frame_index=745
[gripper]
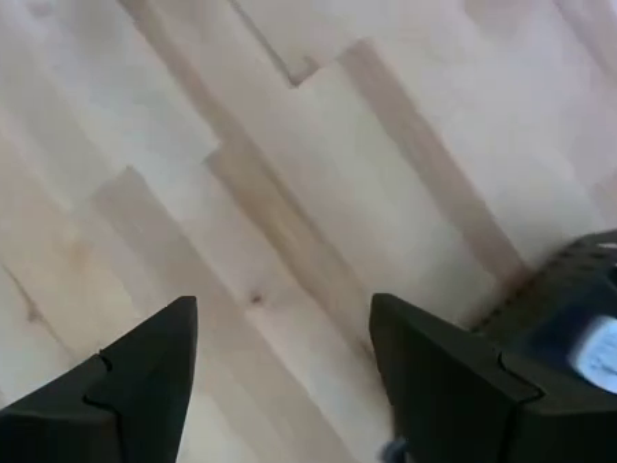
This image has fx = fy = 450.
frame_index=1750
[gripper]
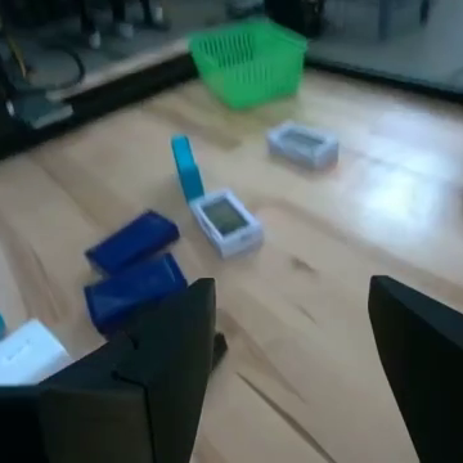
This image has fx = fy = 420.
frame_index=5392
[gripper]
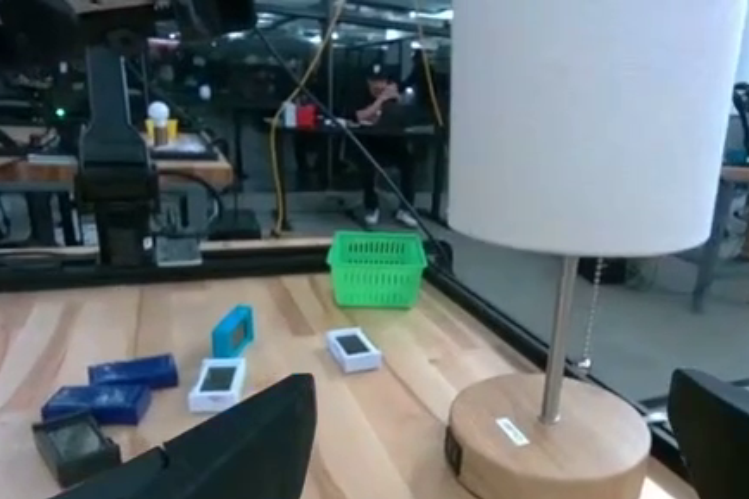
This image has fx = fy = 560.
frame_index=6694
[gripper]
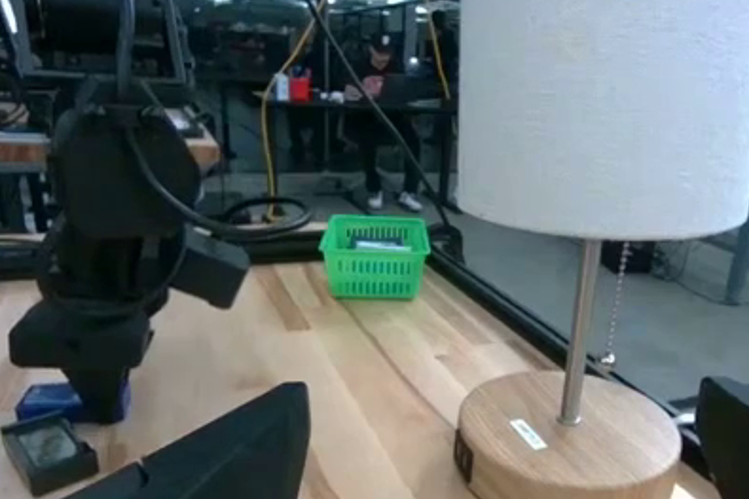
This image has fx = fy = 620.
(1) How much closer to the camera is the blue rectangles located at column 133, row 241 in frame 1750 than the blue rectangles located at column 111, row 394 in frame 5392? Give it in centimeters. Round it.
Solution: 11 cm
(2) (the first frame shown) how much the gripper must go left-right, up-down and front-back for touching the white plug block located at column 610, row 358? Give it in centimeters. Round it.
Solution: right by 15 cm, down by 6 cm, forward by 7 cm
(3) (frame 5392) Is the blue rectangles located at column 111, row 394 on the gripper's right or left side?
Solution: left
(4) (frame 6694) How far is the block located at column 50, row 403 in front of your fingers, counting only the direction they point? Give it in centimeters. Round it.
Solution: 25 cm
